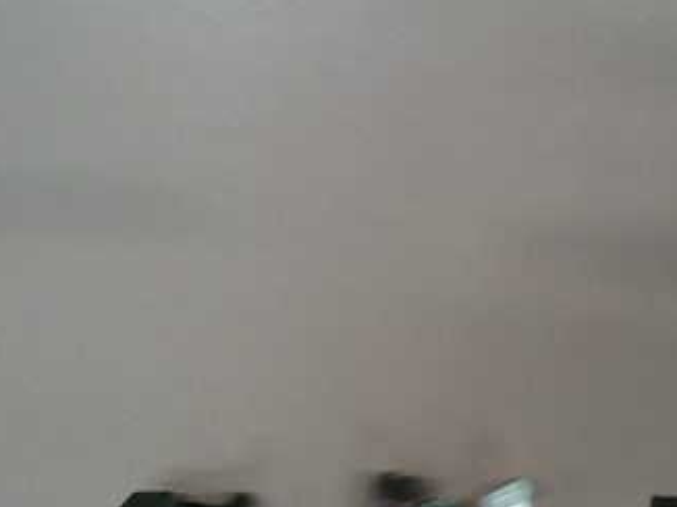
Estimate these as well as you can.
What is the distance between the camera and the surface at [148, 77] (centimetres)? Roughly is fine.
44
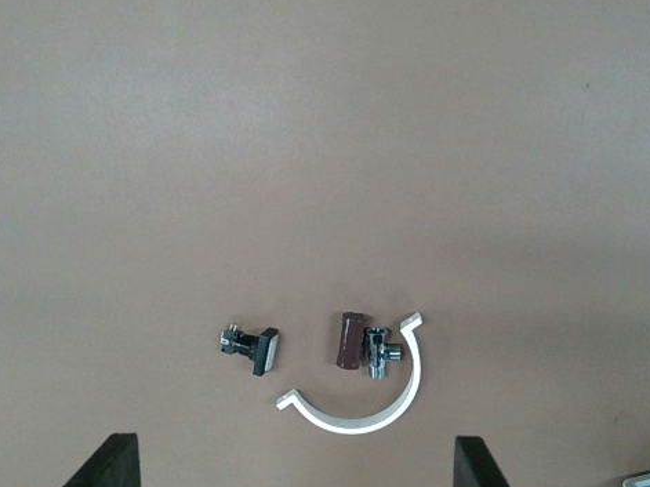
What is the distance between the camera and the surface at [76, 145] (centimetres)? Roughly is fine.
61
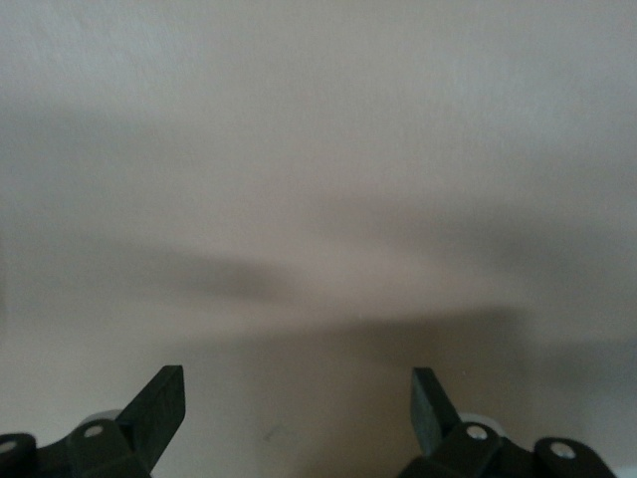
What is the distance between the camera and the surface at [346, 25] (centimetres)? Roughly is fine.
22
